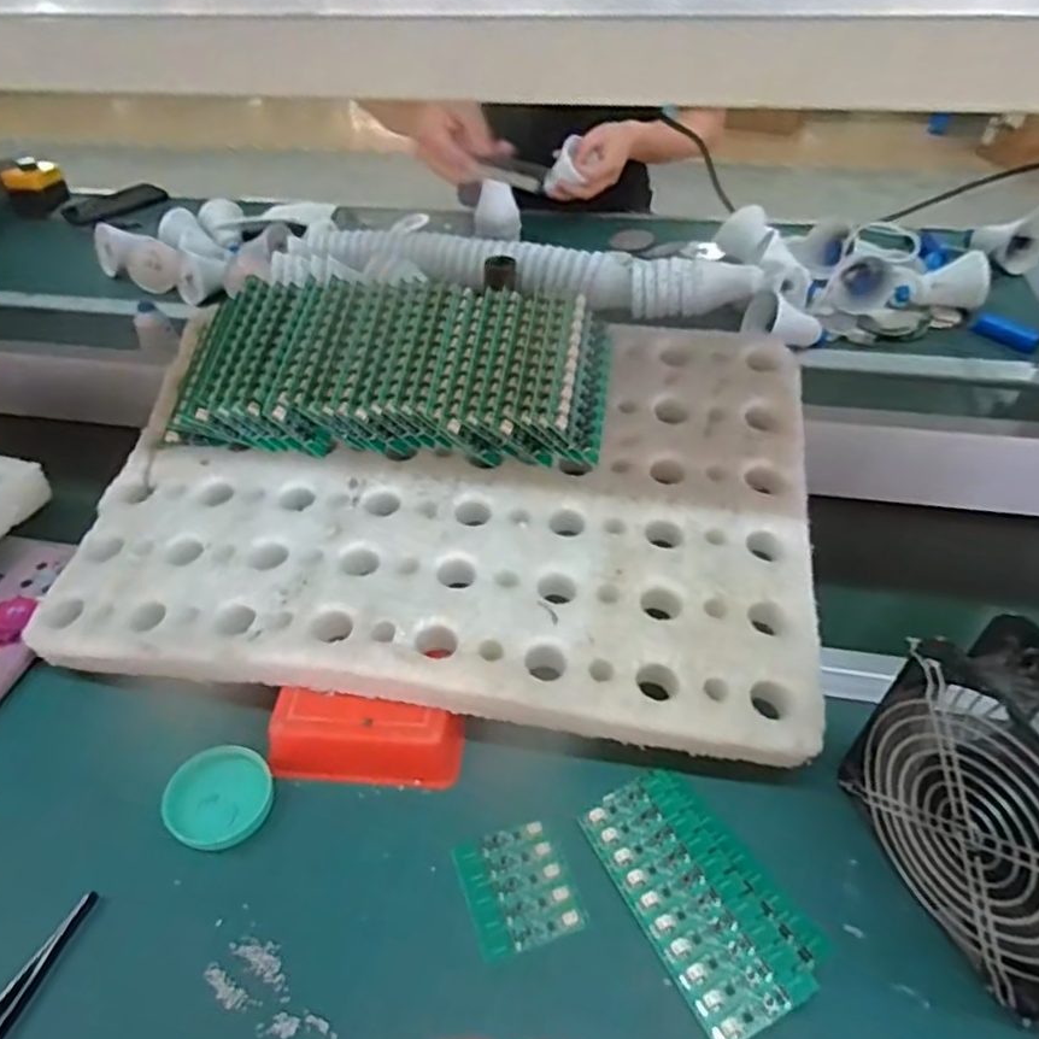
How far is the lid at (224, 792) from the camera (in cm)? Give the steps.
Edges: (161, 799), (273, 799)
Actual span ≈ 7.3 cm
Apparent span = 273 - 161 = 112 px
Focal length ≈ 720 px
Depth = focal length × actual span / apparent span = 720 × 7.3 / 112 = 46.9 cm
